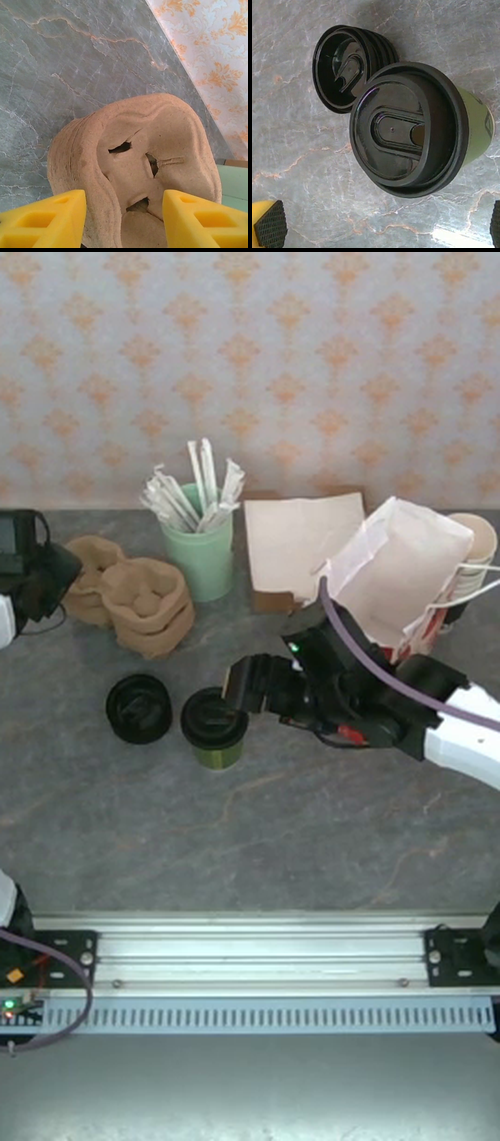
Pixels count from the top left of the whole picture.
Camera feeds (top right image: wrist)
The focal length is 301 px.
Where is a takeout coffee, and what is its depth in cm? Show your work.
Position in the image: (415, 130)
Edge pixels: (368, 82), (457, 171)
Apparent span = sqrt((457 - 368)^2 + (171 - 82)^2) = 126 px
Physical span: about 8.2 cm
Distance from the camera = focal length * physical span / apparent span = 301 * 8.2 / 126 = 19.6 cm
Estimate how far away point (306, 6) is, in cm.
43.6
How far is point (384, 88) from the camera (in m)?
0.198
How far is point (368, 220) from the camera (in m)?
0.351
